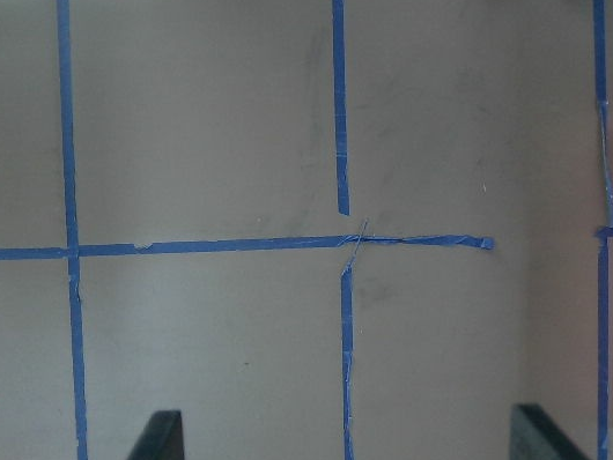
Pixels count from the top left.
- How far off is the spot at (8, 280) from the spot at (236, 424)?
A) 0.115 metres
B) 0.240 metres
C) 0.055 metres
- B
- Find the depth of the spot at (90, 376).
A) 0.911 metres
B) 0.480 metres
C) 0.253 metres
D) 1.731 metres
- B
- The spot at (9, 279): more than 0.29 metres from the lens or not?
A) No
B) Yes
- B
- How far away does the spot at (367, 180) sit from the point where this was shot?
A) 0.240 metres
B) 0.121 metres
C) 0.478 metres
D) 0.061 metres
- C
